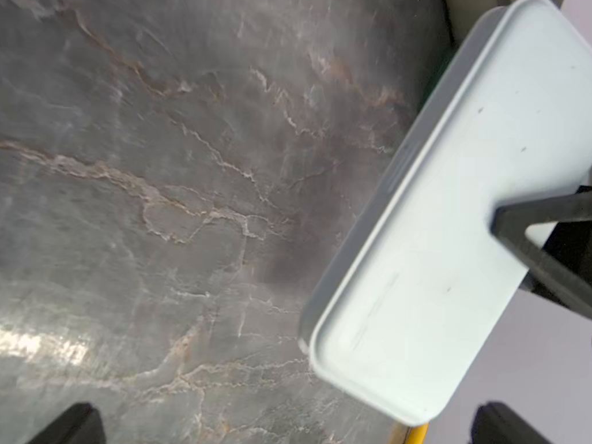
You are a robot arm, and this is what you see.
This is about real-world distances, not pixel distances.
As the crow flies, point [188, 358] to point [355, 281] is 0.089 m.
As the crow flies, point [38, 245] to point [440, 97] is 0.188 m.
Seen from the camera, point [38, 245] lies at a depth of 0.122 m.
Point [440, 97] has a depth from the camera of 0.201 m.
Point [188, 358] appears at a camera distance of 0.193 m.
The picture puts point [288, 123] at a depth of 0.204 m.
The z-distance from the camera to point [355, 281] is 0.187 m.
